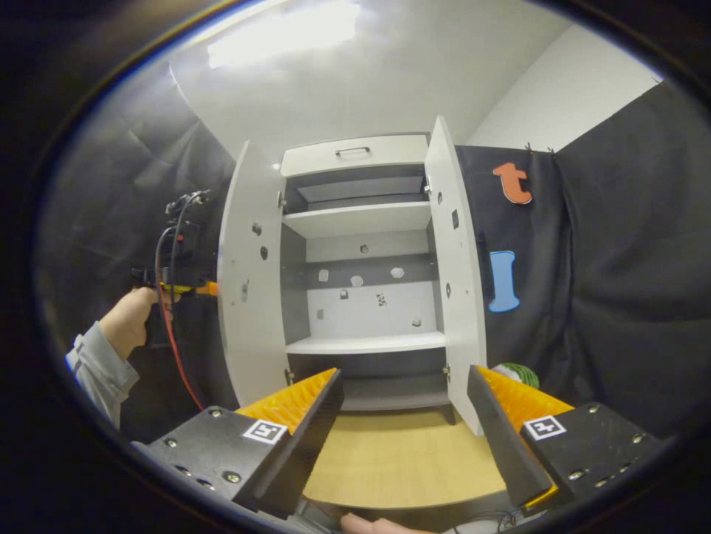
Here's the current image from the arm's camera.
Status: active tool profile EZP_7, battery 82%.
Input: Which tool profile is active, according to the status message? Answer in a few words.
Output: EZP_7
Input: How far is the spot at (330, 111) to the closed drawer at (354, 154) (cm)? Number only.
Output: 179.0
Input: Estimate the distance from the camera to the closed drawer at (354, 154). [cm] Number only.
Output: 74.4
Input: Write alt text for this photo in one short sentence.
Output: A gripper with orange-lined jaws faces an open white cabinet in front of black curtains.
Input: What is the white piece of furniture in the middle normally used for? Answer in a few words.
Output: Storing things
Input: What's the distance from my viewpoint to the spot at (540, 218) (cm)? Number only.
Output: 89.9
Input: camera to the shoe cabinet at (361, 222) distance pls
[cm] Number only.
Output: 86.8
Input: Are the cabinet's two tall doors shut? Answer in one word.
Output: No
